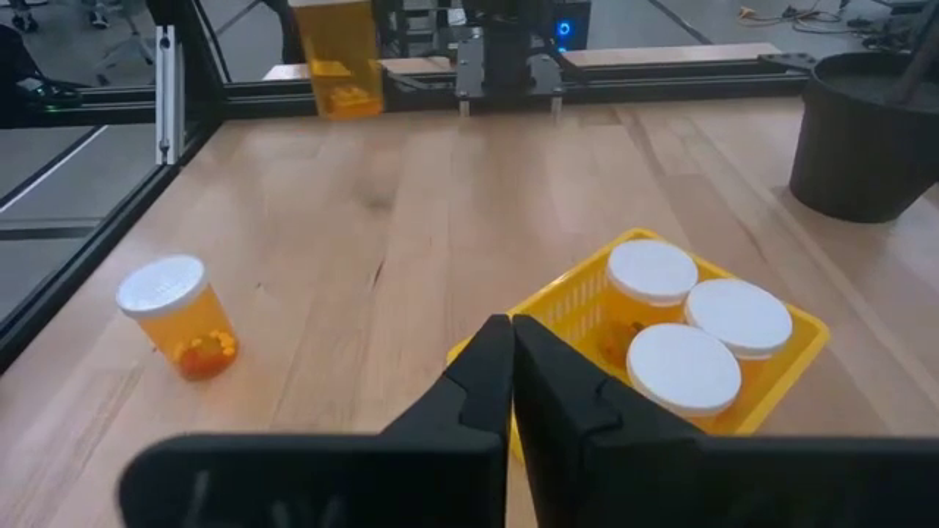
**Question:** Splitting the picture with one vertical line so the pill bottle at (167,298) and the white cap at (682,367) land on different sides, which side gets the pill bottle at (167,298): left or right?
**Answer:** Left.

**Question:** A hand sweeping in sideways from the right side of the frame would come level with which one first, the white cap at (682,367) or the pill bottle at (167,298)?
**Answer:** The white cap.

